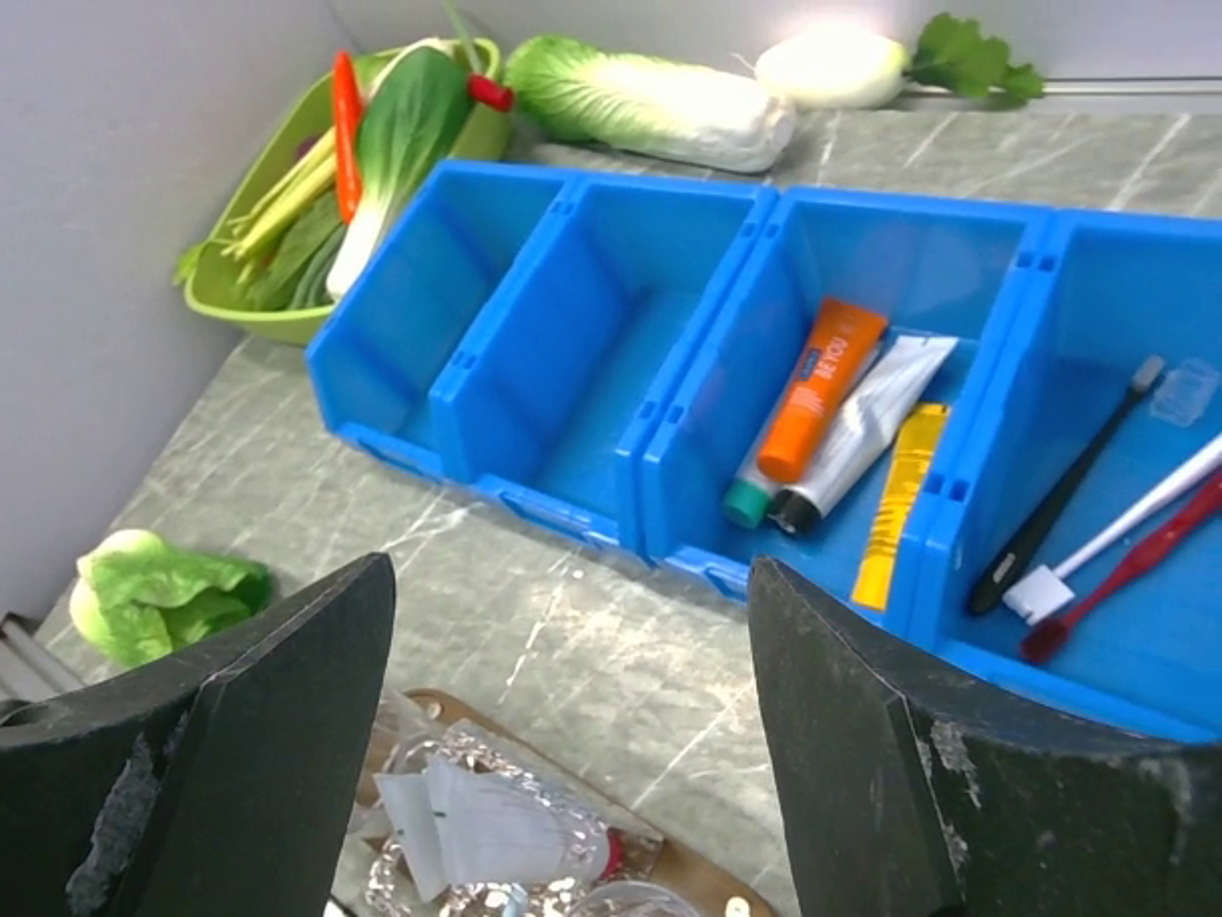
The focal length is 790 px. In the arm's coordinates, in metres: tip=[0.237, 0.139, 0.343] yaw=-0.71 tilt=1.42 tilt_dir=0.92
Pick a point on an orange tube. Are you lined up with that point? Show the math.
Orange tube: at (845, 332)
Going straight down, the gripper lands at: (842, 811)
Error right in the picture ≈ 0.049 m
Error up in the picture ≈ 0.288 m
Picture right, in the arm's axes = (cos(yaw), sin(yaw)) = (cos(-0.71), sin(-0.71)) = (0.758, -0.652)
Picture up, in the arm's axes = (-sin(yaw), cos(yaw)) = (0.652, 0.758)
Move = error right × picture right + error up × picture up = 0.049 × (0.758, -0.652) + 0.288 × (0.652, 0.758) = (0.225, 0.186) m
Goal = tip + move = (0.237, 0.139) + (0.225, 0.186) = (0.462, 0.325) m
Length of the move = √(0.225² + 0.186²) = 0.292 m
Lined up (within 0.02 m)? 0.292 ≥ 0.02, so no
